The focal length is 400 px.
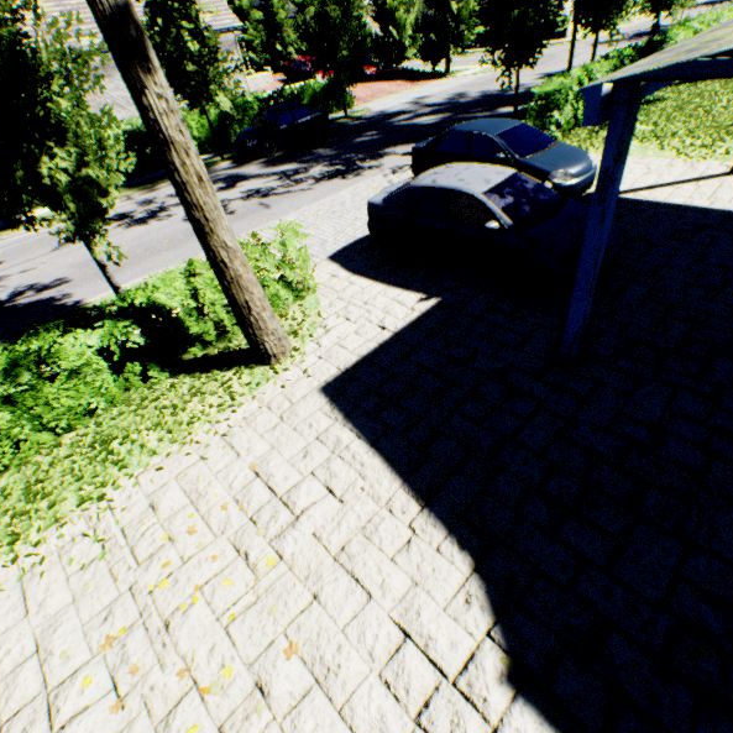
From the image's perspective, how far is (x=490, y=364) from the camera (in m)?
5.81

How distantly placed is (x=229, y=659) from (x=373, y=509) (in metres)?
1.84

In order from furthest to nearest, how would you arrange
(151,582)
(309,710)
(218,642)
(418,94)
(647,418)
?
(418,94), (647,418), (151,582), (218,642), (309,710)

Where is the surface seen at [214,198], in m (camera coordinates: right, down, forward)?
(-1.99, -2.20, 5.23)

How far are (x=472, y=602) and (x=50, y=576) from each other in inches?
177

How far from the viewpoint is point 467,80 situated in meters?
27.5

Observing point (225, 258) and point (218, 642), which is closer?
point (218, 642)

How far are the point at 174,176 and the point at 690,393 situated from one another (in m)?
6.92

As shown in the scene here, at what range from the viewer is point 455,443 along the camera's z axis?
485cm

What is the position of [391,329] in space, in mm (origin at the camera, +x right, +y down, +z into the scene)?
(434, -642, 6852)

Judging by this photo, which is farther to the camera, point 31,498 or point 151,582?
point 31,498

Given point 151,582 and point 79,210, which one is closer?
point 151,582

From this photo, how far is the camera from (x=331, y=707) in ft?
10.3

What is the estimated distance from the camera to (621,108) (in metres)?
3.66

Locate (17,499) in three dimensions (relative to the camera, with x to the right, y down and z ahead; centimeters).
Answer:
(-455, 175, 528)

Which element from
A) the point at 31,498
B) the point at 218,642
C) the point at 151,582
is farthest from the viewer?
the point at 31,498

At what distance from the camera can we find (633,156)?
11.4 meters

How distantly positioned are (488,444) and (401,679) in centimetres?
253

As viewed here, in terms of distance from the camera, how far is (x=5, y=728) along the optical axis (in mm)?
3417

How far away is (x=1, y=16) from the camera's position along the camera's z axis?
5909mm

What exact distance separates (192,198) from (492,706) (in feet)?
19.9

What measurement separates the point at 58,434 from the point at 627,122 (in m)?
8.22

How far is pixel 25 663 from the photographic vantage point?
149 inches
